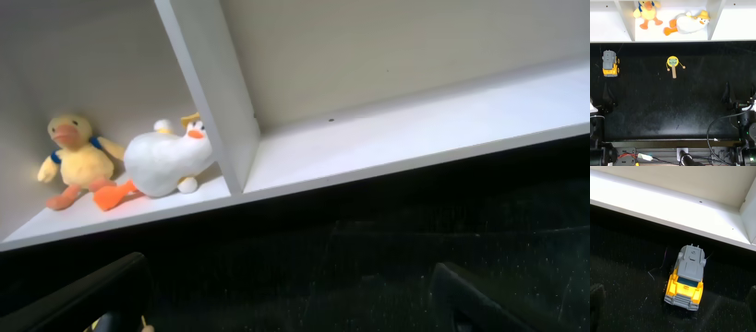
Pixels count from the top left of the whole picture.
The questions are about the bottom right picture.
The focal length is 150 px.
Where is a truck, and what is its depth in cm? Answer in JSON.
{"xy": [685, 279], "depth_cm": 23.6}
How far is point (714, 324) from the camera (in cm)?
24.5
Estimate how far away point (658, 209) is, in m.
0.334
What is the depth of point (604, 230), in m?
0.393
